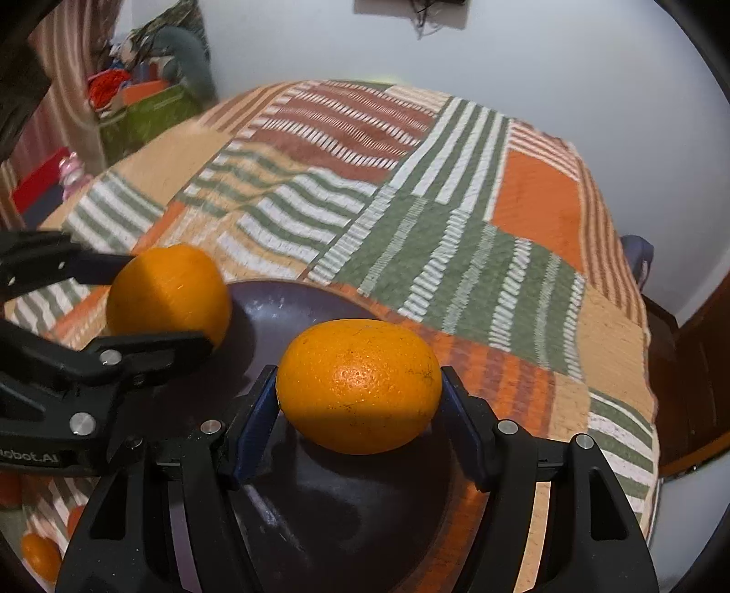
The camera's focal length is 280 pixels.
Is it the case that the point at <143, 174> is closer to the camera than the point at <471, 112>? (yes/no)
yes
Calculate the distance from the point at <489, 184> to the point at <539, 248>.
~9.1 cm
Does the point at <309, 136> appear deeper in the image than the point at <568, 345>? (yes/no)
yes
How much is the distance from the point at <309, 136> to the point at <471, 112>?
~25.9 cm
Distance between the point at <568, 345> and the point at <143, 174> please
~47.2 cm
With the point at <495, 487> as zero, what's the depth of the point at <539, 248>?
~16.4 cm
